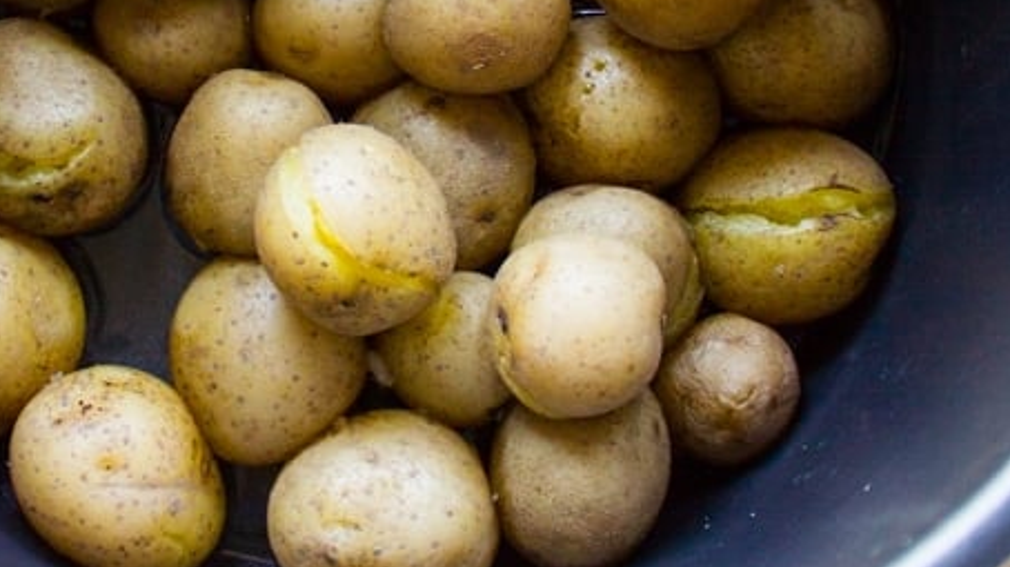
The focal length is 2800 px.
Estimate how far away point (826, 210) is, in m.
0.50
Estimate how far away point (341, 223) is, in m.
0.47
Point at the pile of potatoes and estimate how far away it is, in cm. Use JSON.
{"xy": [354, 63], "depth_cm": 51.5}
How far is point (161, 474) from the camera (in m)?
0.47
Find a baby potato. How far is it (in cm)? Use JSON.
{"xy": [383, 519], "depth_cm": 46.3}
